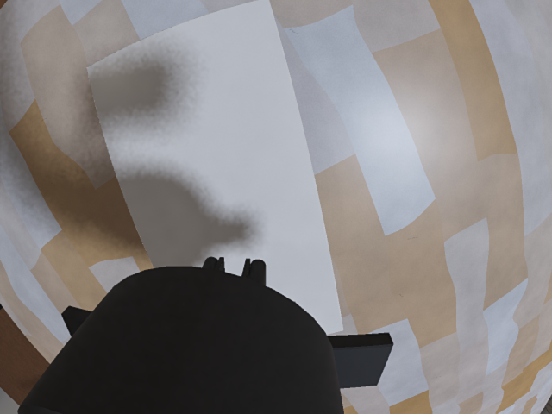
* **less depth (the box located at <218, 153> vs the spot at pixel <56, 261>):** The box located at <218, 153>.
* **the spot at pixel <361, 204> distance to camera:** 7 inches.
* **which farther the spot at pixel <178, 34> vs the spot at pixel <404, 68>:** The spot at pixel <404, 68>.
